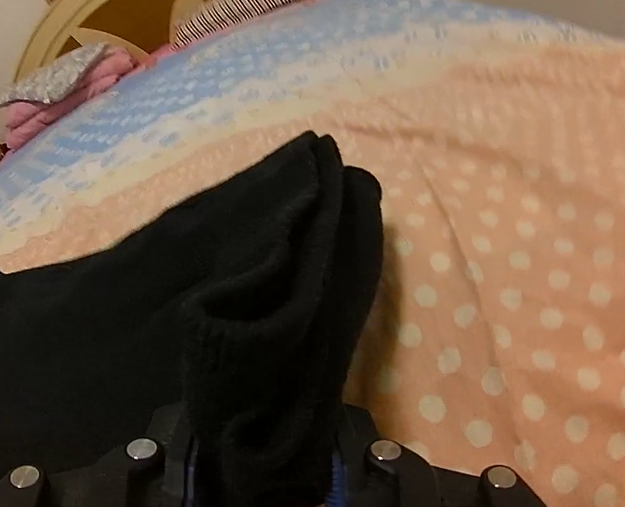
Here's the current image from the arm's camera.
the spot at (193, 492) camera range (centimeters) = 6.7
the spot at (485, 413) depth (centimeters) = 12.8
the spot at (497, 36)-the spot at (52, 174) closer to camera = spot at (497, 36)
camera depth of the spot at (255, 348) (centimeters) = 8.3
